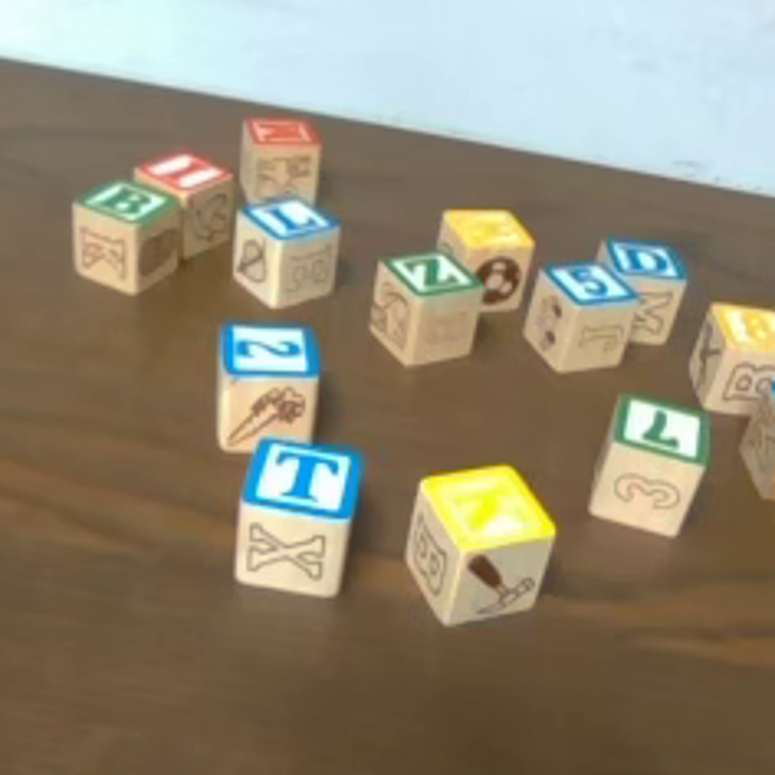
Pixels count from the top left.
Which way would you flick the yellow cube at (481, 520), left or right from the camera's view, to shrink its gap to the blue-lettered wooden cube at (297, 484)? Left.
Scanning the picture right to left like Arabic text, which would you reach first, the yellow cube at (481, 520) or the blue-lettered wooden cube at (297, 484)? The yellow cube.
